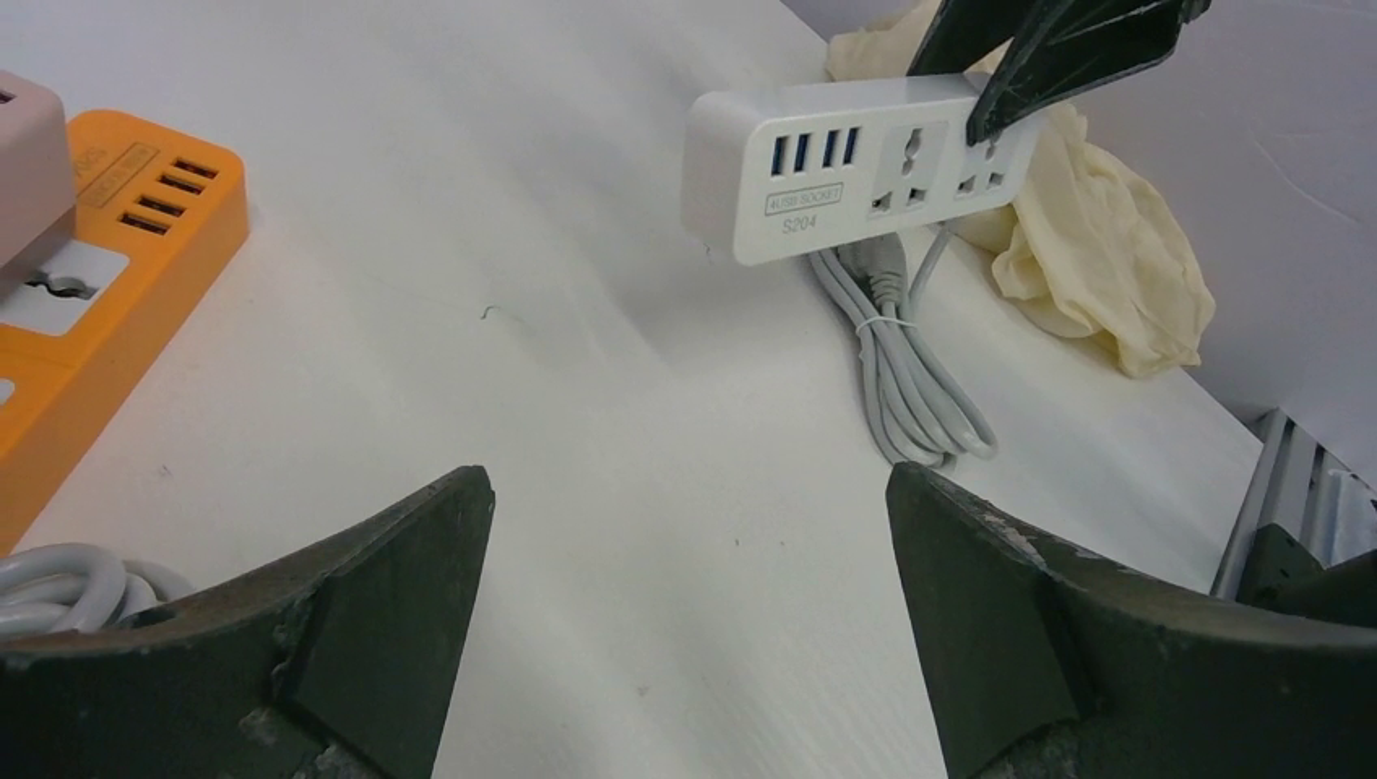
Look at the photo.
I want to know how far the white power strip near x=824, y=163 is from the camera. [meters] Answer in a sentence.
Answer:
The white power strip near x=824, y=163 lies at roughly 0.229 meters from the camera.
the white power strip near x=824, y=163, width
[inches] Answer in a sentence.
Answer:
The real-world width of the white power strip near x=824, y=163 is close to 2.1 inches.
